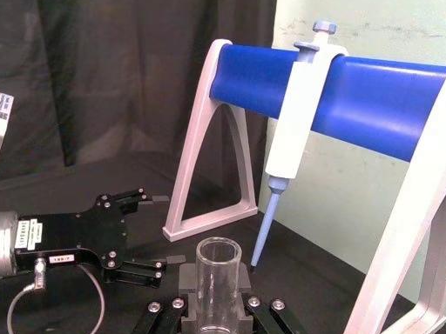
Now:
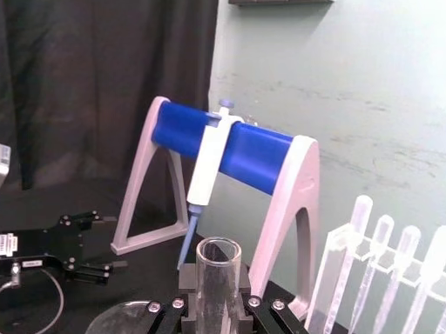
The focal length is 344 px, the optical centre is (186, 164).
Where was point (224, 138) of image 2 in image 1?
[321, 80]
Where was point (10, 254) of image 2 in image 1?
[32, 247]
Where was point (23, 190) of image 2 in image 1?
[64, 168]
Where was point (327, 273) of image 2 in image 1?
out of view
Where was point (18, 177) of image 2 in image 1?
[59, 153]
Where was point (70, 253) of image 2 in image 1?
[109, 245]
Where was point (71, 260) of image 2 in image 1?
[112, 255]
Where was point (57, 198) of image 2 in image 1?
[101, 175]
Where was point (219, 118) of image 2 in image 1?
[315, 49]
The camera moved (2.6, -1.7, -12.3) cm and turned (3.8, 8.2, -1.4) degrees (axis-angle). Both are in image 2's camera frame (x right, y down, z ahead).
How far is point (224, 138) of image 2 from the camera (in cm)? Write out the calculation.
Match in image 1: (321, 80)
Lens distortion: small
With the camera's turn undone = (321, 80) rotated by (-3.8, -8.2, 1.4) degrees = (267, 110)
Disparity in x = 267 − 224 = 43 px
Pixels from centre = 267 − 186 = 81 px
Depth = (focal length × move right − pixels from centre × move ahead) ÷ disparity = (344 × 2.6 − 81 × (-12.3)) ÷ 43 = (894.4 − (-996.3)) ÷ 43 = 1890.7 ÷ 43 = 44.0 cm
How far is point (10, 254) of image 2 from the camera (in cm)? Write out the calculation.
Match in image 1: (32, 247)
Lens distortion: small
With the camera's turn undone = (32, 247) rotated by (-3.8, -8.2, 1.4) degrees = (-38, 275)
Disparity in x = -38 − 10 = -48 px
Pixels from centre = -38 − 186 = -224 px
Depth = (focal length × move right − pixels from centre × move ahead) ÷ disparity = (344 × 2.6 − (-224) × (-12.3)) ÷ (-48) = (894.4 − 2755.2) ÷ (-48) = -1860.8 ÷ (-48) = 38.8 cm
